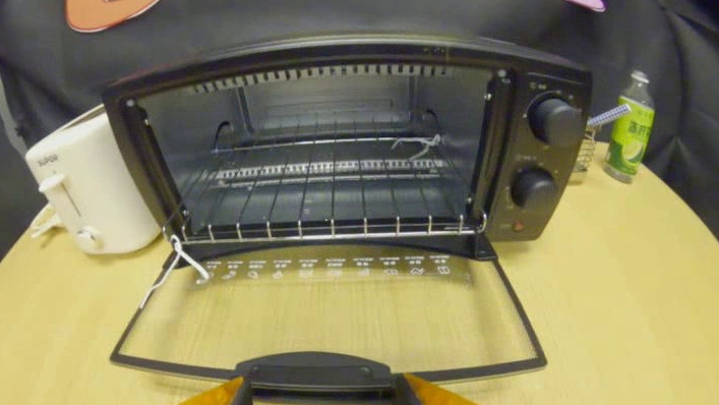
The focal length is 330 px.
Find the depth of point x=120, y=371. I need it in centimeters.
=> 17.6 cm.
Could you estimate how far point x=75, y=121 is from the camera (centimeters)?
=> 26.0 cm.
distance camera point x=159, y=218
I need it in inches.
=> 9.2 in.
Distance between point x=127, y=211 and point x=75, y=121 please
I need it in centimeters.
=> 15.1 cm.
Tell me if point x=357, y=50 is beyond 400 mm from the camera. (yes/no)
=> No.
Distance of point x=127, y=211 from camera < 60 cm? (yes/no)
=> Yes.
